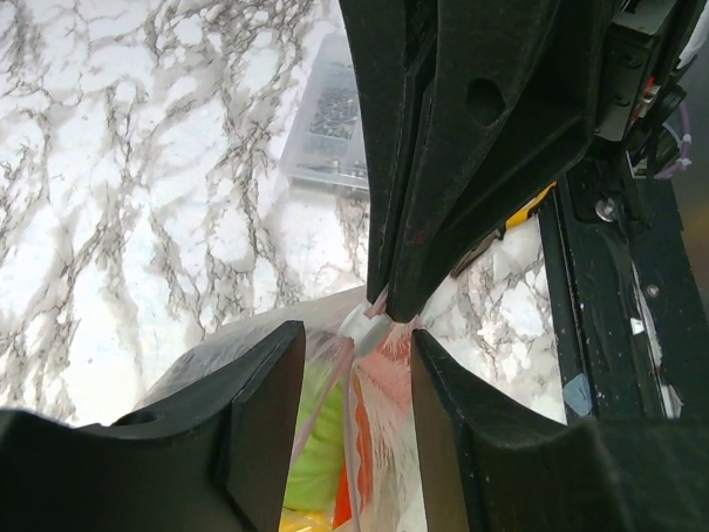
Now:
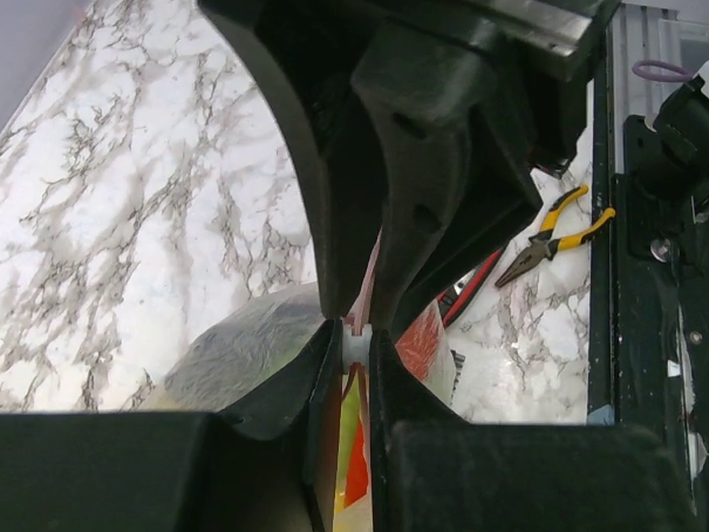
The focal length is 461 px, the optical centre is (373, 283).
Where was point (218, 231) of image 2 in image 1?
[159, 271]
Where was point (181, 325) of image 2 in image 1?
[136, 377]
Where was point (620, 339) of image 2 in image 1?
[582, 306]
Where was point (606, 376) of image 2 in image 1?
[574, 345]
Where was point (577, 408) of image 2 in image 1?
[551, 383]
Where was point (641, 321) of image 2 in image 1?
[599, 284]
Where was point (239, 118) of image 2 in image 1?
[161, 149]
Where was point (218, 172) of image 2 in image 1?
[148, 210]
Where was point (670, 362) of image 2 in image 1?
[633, 320]
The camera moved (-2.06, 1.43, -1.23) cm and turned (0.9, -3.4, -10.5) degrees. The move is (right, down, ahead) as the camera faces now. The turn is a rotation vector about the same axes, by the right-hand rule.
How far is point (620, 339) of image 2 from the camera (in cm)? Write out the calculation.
Match in image 1: (582, 306)
Lens distortion: small
Without the rotation = (582, 306) rotated by (-0.9, 3.4, 10.5) degrees = (607, 355)
Disparity in y = 355 - 339 = 16 px
Pixels from centre = 355 - 283 = 72 px
Depth = (focal length * move down - pixels from centre * move ahead) / disparity = (461 * 1.43 - 72 * (-1.23)) / 16 = (659.23 - (-88.56)) / 16 = 747.79 / 16 = 46.7 cm
